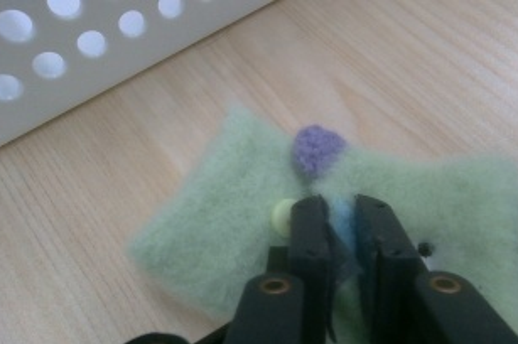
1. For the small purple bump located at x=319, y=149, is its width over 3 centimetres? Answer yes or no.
no
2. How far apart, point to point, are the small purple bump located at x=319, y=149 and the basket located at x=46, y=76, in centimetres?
9.4 centimetres
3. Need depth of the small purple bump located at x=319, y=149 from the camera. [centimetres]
10.5 centimetres
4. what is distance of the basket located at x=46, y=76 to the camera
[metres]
0.119 metres
